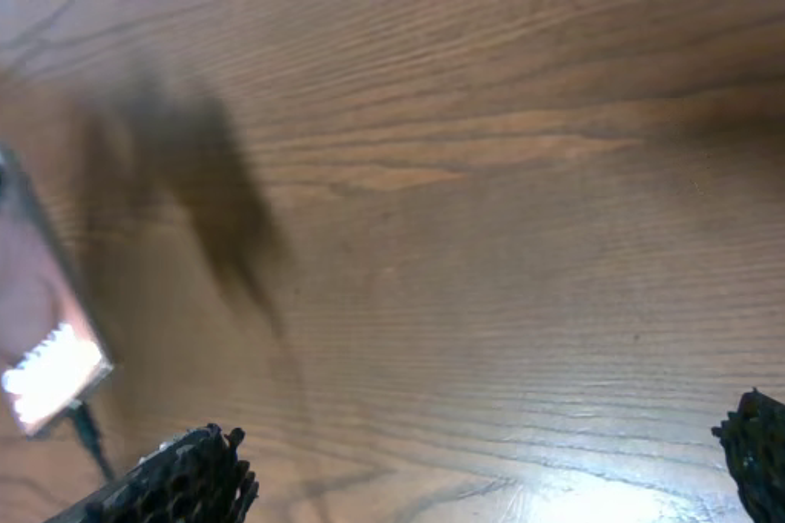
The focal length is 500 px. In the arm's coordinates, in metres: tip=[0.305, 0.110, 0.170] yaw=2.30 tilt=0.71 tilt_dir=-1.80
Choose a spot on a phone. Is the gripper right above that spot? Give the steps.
Phone: pixel (40, 342)
Spot straight below the gripper: (620, 385)
Gap right in the image ≈ -0.293 m
Gap up in the image ≈ 0.019 m
Image right, in the arm's axes = (cos(yaw), sin(yaw)) = (cos(2.30), sin(2.30)) = (-0.666, 0.746)
Image up, in the arm's axes = (-sin(yaw), cos(yaw)) = (-0.746, -0.666)
Move = gap right × image right + gap up × image up = -0.293 × (-0.666, 0.746) + 0.019 × (-0.746, -0.666) = (0.181, -0.231) m
Target = tip + move = (0.305, 0.110) + (0.181, -0.231) = (0.486, -0.121) m
Length of the move = √(0.181² + (-0.231)²) = 0.293 m
Lined up (within 0.02 m)? 0.293 ≥ 0.02, so no
